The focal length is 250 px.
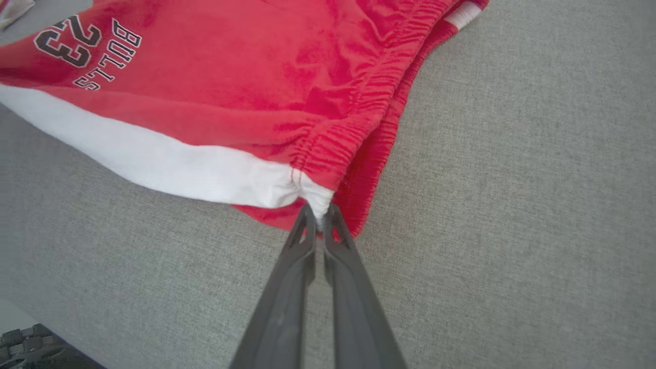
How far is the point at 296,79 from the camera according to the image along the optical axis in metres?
0.142

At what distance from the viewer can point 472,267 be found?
0.117m

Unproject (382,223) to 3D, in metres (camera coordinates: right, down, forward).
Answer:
(0.028, 0.020, 0.126)

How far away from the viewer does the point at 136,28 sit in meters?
0.177

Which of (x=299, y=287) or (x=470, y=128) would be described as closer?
(x=299, y=287)

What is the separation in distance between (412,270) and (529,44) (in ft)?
0.540

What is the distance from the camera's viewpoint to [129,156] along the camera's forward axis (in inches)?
5.26

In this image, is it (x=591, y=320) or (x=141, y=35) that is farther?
(x=141, y=35)

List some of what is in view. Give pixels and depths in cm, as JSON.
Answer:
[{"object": "garment", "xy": [246, 92], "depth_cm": 14.6}]

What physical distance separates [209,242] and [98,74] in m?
0.149

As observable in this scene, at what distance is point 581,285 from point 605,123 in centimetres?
9.2

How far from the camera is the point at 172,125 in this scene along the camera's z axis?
0.134 meters

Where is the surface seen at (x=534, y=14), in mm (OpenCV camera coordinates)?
(147, -119, 169)

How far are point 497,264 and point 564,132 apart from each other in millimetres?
83

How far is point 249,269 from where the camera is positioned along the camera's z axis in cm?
12.8

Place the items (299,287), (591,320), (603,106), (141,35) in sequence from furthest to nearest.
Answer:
(141,35)
(603,106)
(591,320)
(299,287)

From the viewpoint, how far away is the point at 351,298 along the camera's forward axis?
0.062 meters

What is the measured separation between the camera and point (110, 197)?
0.150 meters
